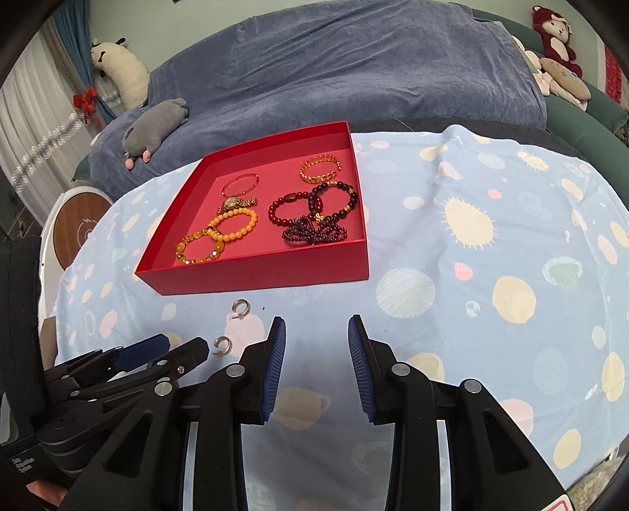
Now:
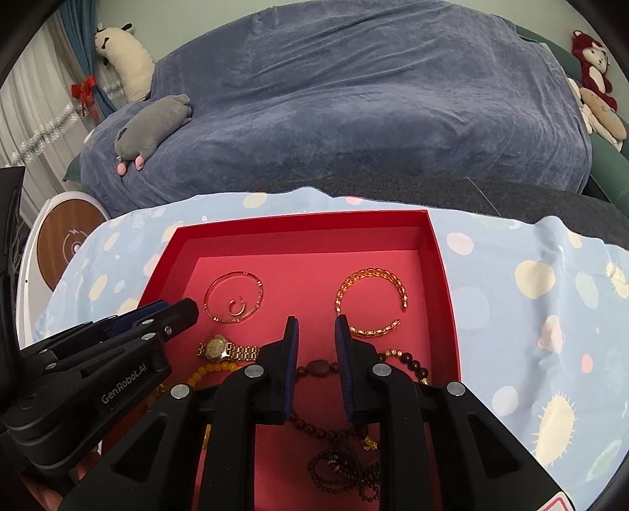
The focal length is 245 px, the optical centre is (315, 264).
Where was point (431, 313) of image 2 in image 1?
[352, 165]
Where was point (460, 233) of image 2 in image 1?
[380, 140]
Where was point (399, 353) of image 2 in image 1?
[334, 182]
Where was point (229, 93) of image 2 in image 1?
[220, 94]
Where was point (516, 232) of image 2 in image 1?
[425, 137]
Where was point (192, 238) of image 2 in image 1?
[213, 162]
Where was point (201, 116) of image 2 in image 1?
[197, 115]
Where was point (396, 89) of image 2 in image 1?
[359, 77]
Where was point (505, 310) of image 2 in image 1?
[408, 166]
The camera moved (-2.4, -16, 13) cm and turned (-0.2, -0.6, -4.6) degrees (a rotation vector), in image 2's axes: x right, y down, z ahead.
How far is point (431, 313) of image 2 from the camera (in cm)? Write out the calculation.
Same point in image 1: (352, 165)
Lens distortion: too large to triangulate
Depth by eye ≈ 16.2 cm
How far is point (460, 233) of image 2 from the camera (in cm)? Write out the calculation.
Same point in image 1: (380, 140)
Lens distortion: too large to triangulate
Depth by eye ≈ 21.7 cm
